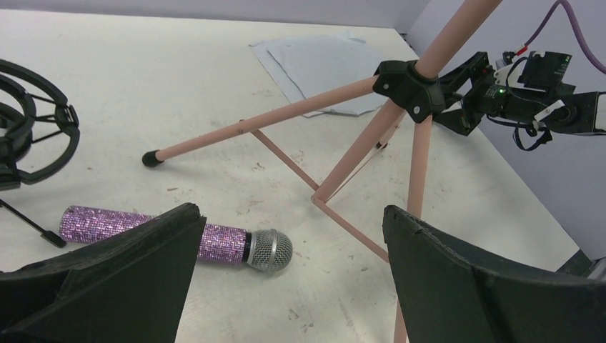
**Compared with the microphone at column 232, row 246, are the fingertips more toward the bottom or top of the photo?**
Top.

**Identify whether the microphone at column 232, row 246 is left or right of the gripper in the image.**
Left.

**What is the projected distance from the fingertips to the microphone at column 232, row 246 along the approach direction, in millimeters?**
72 mm.

